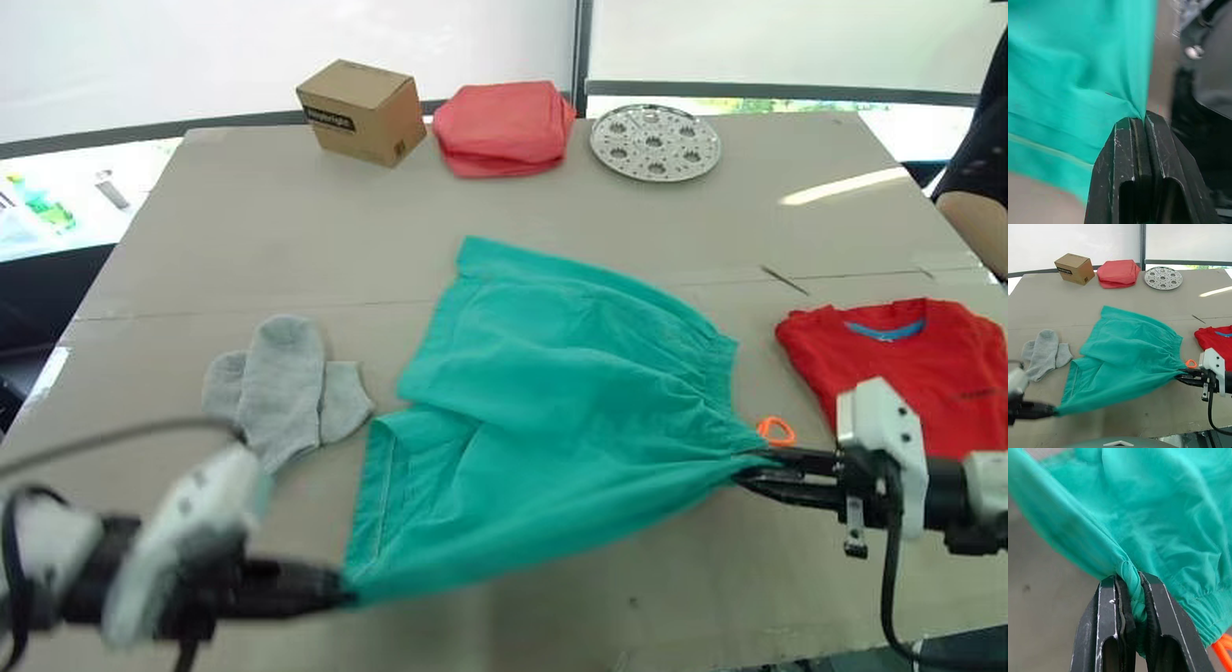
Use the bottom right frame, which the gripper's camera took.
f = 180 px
Is point (1115, 601) more than 3 centimetres from where the picture was taken?
Answer: yep
Estimate how far from the lens the waistband seen at (1130, 576) is. Give it in cm.
Answer: 7.8 centimetres
camera to point (1156, 559) distance pls
Give it in cm.
Answer: 11.9 centimetres
So how far away from us is point (1205, 654) in this picture (cm)?
Answer: 5.7 centimetres
What depth does the camera see point (1191, 626) at (cm)?
Answer: 6.3 centimetres
